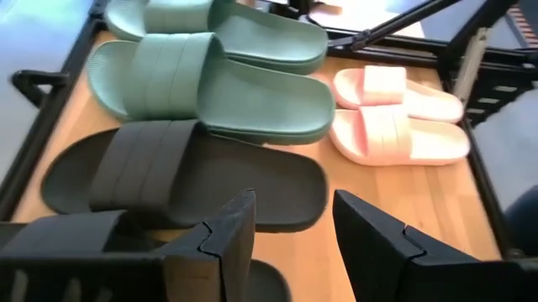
**For a viewer looking at a mirror reflection of this photo, which item sits on the right-hand side, the askew black slide at (161, 170) or the pale pink slide at (376, 85)?**
the askew black slide

**From the camera's view, which side of the green slide at (165, 78) faces away from the pale pink slide at (376, 85), left or right, so a sideways reach there won't hit the pale pink slide at (376, 85)?**
left

**If a horizontal line swept up the image from its bottom edge, which would it touch first, the askew black slide at (161, 170) or the green slide at (165, 78)?**
the askew black slide

**If this photo were rotated 180 degrees, which would then sit nearer the bottom edge, the askew black slide at (161, 170) or the pale pink slide at (376, 85)?**
the pale pink slide

